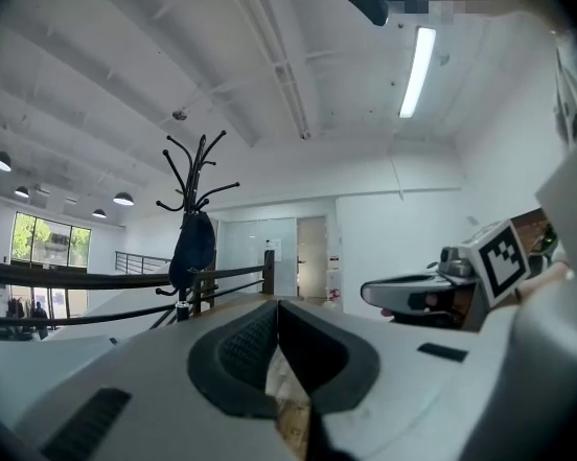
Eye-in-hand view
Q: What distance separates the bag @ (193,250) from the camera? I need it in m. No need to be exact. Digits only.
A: 0.49
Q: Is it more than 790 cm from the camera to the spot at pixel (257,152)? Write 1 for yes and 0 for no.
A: 0
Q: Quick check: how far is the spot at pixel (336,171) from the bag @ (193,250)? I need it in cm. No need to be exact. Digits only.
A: 274
